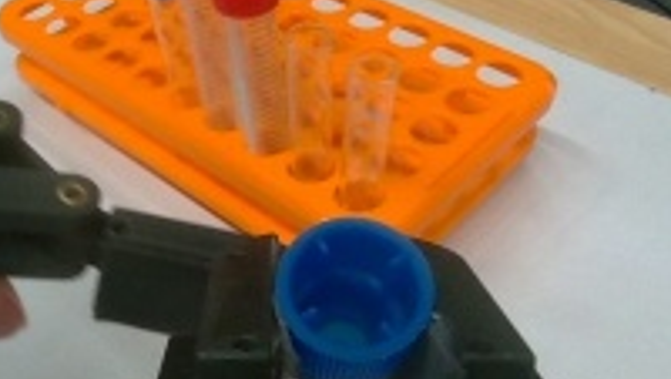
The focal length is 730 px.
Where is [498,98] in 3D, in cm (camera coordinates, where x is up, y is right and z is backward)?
(3.4, 6.2, -29.5)

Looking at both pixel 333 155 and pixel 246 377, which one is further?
pixel 333 155

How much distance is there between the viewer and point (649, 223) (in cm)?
31.4

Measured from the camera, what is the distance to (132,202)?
0.324 meters

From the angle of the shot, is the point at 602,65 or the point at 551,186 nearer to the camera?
the point at 551,186

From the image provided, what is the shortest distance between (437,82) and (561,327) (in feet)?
0.355

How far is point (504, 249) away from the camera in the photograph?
30.4cm

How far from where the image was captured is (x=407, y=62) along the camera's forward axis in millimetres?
314

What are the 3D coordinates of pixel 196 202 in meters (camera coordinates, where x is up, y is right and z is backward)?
(-0.006, -0.062, -0.323)

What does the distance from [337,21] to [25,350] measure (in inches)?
7.66

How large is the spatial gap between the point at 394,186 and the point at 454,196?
0.025 meters

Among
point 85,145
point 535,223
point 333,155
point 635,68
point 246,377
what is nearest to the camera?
point 246,377

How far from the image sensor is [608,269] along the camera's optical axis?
11.68 inches

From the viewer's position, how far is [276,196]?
265 mm

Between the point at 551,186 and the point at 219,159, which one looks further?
the point at 551,186

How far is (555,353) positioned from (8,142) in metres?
0.206

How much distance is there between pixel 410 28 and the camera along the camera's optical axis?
334 millimetres

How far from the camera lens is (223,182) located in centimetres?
29.6

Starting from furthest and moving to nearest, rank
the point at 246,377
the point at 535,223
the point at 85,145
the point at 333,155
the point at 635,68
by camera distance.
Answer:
the point at 635,68 → the point at 85,145 → the point at 535,223 → the point at 333,155 → the point at 246,377

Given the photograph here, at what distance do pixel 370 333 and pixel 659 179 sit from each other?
11.04 inches

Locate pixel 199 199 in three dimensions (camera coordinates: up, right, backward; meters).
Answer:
(-0.004, -0.058, -0.307)

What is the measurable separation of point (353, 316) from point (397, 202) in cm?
17.1

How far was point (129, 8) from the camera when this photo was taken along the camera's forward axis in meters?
0.352
